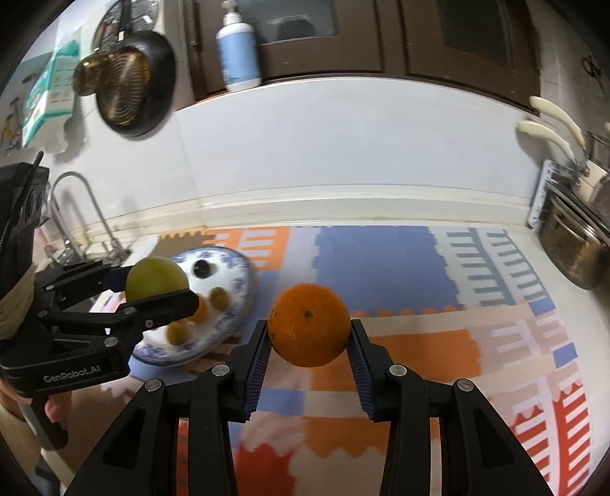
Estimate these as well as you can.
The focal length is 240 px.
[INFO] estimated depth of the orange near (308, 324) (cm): 9.5
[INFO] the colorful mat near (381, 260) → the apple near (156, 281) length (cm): 27.4
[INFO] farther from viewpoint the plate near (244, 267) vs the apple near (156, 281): plate
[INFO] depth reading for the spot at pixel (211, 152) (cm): 35.8
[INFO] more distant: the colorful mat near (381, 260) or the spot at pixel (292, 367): colorful mat near (381, 260)
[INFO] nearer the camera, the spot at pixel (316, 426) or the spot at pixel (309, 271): spot at pixel (316, 426)
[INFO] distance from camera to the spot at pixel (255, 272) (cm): 32.3
